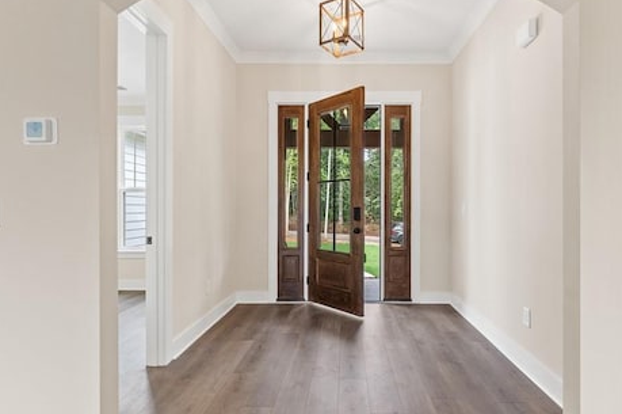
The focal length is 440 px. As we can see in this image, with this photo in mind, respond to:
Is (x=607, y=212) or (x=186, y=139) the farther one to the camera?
(x=186, y=139)

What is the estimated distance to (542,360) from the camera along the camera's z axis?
8.66 ft

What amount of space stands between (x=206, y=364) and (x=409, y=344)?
1.58 m

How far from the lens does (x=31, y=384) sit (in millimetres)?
1933

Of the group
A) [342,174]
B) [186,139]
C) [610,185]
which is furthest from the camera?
[342,174]

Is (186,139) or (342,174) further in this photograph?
(342,174)

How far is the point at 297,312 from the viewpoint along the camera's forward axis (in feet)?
15.2

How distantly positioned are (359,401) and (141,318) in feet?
9.73

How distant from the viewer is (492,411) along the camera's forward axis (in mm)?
2340

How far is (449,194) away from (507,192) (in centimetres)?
174

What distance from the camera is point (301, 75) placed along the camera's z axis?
5.08 meters

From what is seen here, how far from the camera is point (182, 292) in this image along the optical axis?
3504mm

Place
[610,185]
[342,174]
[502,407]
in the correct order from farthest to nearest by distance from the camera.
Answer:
[342,174] → [502,407] → [610,185]

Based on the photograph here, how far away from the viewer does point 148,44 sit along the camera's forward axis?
325cm

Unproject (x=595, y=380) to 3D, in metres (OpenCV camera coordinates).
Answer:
(1.19, 0.72, 1.75)

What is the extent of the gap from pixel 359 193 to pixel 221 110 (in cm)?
165

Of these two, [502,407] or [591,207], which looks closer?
[591,207]

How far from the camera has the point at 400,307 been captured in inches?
189

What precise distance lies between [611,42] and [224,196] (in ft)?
12.1

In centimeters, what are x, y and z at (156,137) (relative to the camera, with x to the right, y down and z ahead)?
(-110, -50, 326)

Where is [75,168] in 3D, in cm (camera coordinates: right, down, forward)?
(-98, -16, 192)

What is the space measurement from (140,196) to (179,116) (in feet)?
11.4

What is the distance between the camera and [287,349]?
345cm
